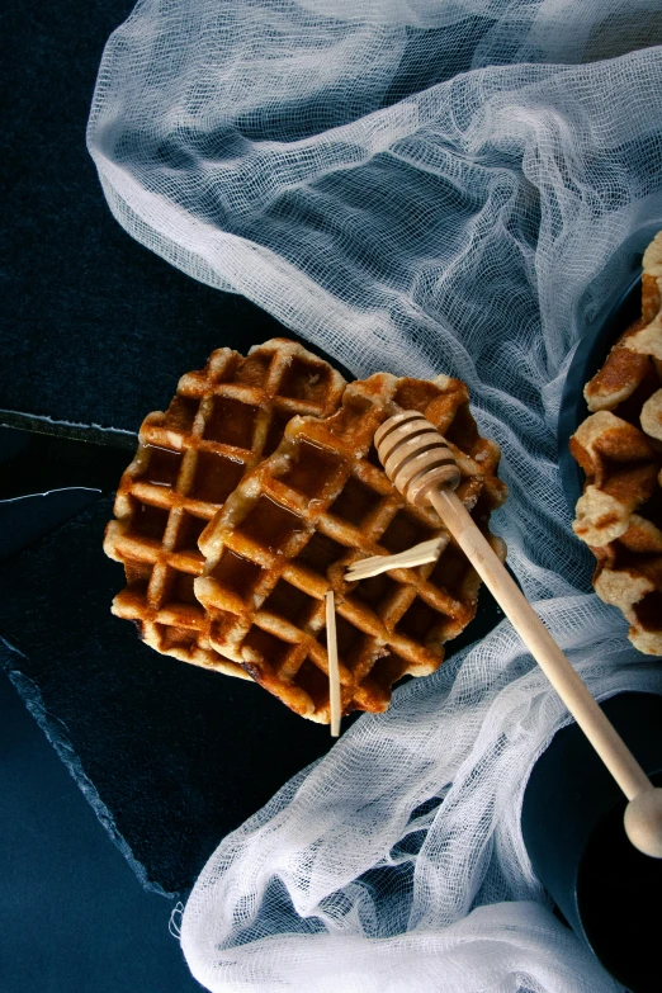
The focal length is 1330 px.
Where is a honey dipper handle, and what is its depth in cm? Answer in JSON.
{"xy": [542, 646], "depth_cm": 38.0}
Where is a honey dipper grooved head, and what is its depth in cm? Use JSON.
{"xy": [415, 457], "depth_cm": 40.8}
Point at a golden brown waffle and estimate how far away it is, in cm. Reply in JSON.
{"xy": [335, 533], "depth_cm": 43.9}
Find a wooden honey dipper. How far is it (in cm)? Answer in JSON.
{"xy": [435, 487], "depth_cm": 40.8}
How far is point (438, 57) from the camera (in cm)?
49.6
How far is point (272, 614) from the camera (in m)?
0.443
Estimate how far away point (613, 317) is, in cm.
43.5
